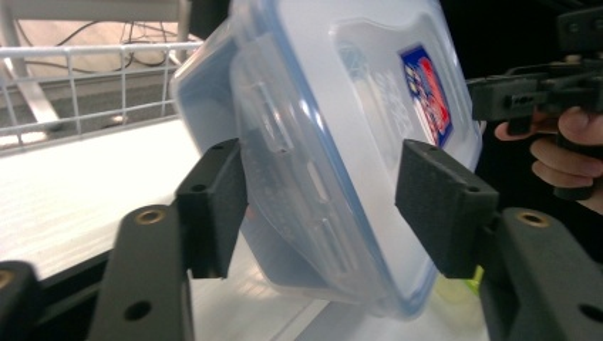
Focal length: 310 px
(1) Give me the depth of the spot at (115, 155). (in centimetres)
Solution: It's 42.3 centimetres away.
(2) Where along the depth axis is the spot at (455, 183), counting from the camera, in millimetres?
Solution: Roughly 82 millimetres.
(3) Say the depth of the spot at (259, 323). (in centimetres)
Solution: I'd estimate 31.5 centimetres.
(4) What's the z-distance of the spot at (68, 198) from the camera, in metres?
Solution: It's roughly 0.356 metres from the lens.
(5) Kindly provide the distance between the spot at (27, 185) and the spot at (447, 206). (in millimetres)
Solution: 441 millimetres
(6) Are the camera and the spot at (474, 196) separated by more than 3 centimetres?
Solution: yes
